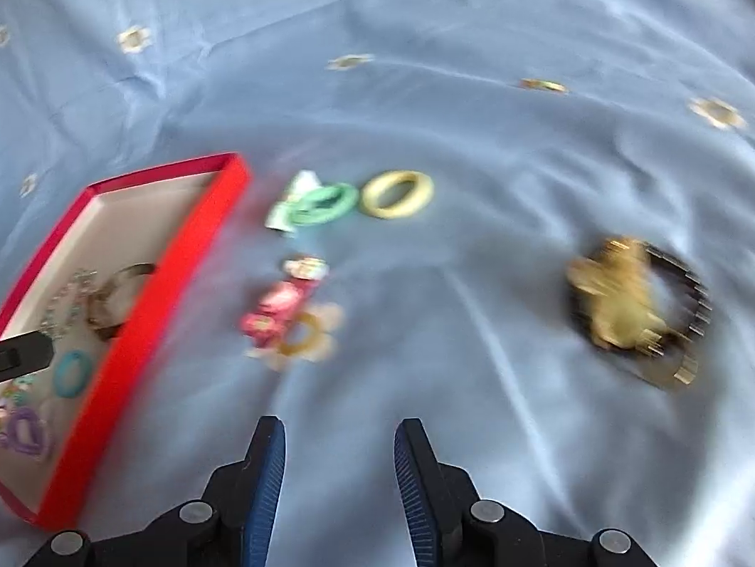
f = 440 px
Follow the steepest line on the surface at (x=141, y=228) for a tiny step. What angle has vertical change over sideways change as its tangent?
6 deg

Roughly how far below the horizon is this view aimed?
44 deg

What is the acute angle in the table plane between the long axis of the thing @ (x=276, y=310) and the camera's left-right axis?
58 deg

